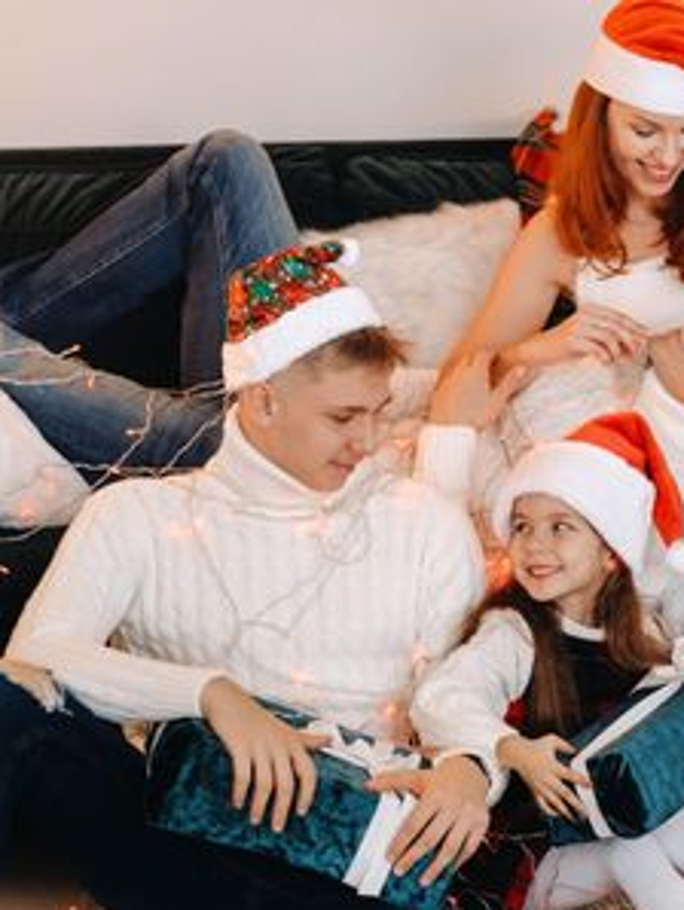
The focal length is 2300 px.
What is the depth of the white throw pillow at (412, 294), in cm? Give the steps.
Opposite edges: (301, 235), (516, 235)
Actual size ≈ 30.9 cm
Size in the image = 516 - 301 = 215 px
Depth = focal length * actual size / size in the image = 2300 * 30.9 / 215 = 330.6 cm
